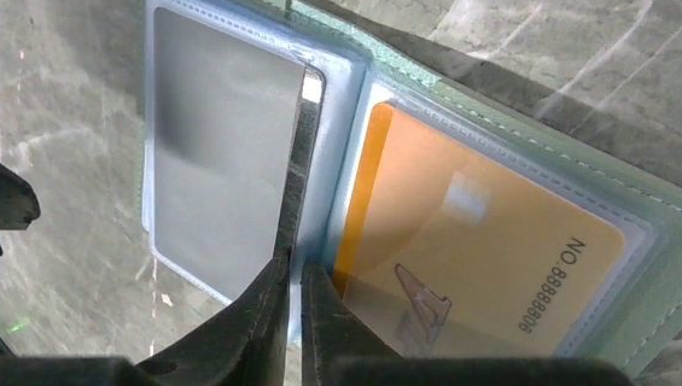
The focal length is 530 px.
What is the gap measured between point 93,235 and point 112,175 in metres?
0.051

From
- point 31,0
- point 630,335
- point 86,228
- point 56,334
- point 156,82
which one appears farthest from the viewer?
point 56,334

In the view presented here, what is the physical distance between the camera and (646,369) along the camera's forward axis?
0.347ft

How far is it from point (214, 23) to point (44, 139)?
0.162 metres

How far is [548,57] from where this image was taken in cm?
9.7

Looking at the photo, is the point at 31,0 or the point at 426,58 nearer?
the point at 426,58

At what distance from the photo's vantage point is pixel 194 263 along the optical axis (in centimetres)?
17.2

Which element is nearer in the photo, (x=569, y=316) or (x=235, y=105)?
(x=569, y=316)

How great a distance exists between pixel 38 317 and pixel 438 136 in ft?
1.182

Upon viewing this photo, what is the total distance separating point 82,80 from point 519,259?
0.588 feet

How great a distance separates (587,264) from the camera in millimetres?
93

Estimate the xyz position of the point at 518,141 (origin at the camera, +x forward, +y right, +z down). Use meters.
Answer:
(0.098, 0.032, -0.009)

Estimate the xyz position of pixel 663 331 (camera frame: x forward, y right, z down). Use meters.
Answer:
(0.095, 0.057, 0.025)

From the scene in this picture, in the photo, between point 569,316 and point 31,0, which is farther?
point 31,0

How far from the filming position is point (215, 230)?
15.9 centimetres

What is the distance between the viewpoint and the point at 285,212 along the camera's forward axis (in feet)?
0.456

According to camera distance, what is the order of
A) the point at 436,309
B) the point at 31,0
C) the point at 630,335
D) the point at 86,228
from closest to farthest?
the point at 630,335 → the point at 436,309 → the point at 31,0 → the point at 86,228

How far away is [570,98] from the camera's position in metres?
0.097

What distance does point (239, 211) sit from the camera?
0.493 feet

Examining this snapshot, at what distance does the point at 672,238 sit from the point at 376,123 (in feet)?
0.188

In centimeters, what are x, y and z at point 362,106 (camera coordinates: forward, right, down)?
(11.6, 0.5, -1.9)

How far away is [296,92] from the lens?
4.79 inches
